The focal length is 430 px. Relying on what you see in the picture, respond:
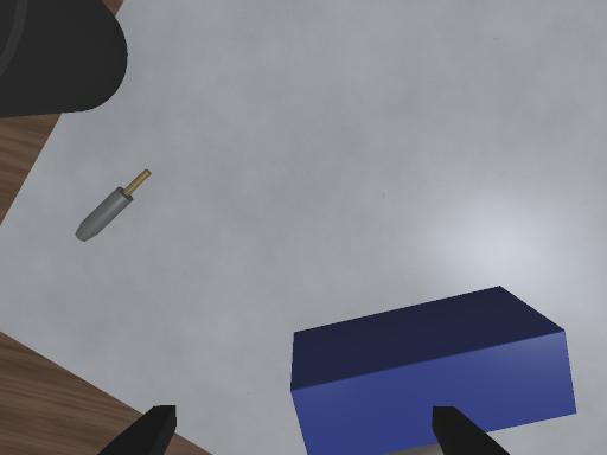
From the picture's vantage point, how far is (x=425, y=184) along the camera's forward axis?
23.5cm

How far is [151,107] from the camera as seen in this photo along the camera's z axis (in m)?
0.228

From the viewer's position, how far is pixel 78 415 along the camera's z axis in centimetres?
26.0

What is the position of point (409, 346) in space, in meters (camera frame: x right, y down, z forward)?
(0.050, 0.056, 0.202)

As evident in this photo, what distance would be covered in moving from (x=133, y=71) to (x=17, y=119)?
0.068 metres

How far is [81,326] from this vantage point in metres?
0.250

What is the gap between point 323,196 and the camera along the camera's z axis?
23.6 cm

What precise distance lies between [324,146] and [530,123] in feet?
0.363

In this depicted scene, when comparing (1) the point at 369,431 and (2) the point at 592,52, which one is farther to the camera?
(2) the point at 592,52

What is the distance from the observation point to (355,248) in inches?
9.51

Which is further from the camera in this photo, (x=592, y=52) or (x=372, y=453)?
(x=592, y=52)

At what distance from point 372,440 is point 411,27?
0.662 ft

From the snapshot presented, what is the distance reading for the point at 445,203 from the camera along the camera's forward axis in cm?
23.7

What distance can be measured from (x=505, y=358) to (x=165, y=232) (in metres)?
0.181

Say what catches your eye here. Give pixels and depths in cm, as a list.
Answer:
- block (425,366): 18.7 cm
- plug (109,209): 22.8 cm

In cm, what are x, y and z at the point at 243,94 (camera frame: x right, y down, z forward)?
(-3.2, -7.0, 22.7)

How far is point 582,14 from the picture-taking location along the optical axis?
0.722 ft

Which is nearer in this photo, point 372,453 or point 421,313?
point 372,453
